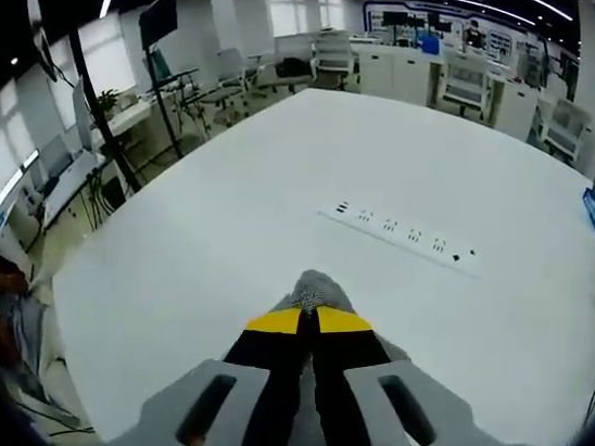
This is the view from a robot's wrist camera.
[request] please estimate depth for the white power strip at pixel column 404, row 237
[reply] 317 millimeters
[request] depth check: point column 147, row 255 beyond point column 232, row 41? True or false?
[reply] false
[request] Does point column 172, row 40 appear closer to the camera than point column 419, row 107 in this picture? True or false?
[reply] false
